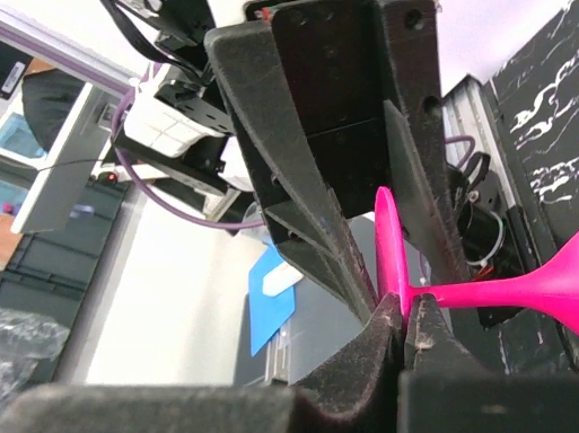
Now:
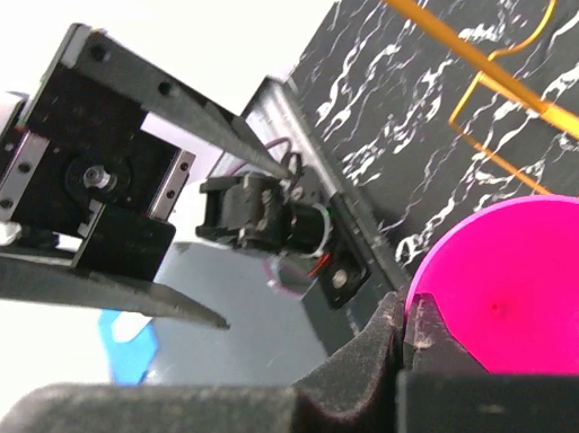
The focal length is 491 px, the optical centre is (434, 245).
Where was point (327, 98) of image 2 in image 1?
[530, 106]
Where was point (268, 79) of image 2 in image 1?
[469, 77]
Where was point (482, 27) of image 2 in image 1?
out of view
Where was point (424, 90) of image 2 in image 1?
out of view
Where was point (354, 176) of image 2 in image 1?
[542, 192]
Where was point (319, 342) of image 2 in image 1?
hidden
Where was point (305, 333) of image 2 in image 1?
hidden
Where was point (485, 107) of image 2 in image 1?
out of view
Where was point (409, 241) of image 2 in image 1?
out of view
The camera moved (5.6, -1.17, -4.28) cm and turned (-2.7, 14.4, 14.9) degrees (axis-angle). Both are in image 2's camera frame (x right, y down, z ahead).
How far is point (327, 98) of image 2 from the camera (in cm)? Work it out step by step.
Match in image 1: (530, 106)
Lens distortion: small
Corrected for the turn = (530, 106) rotated by (2.7, -14.4, -14.9) degrees = (365, 78)
Parallax in x = 365 - 327 = 38 px
Pixels from centre = 365 - 434 = -69 px
Depth = (focal length × move right - pixels from centre × move ahead) / parallax = (491 × 5.6 - (-69) × (-4.28)) / 38 = (2749.6 - 295.32) / 38 = 2454.28 / 38 = 64.6 cm
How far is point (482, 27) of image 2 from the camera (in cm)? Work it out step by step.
Match in image 1: out of view, so can't triangulate
Estimated depth ≈ 49.5 cm
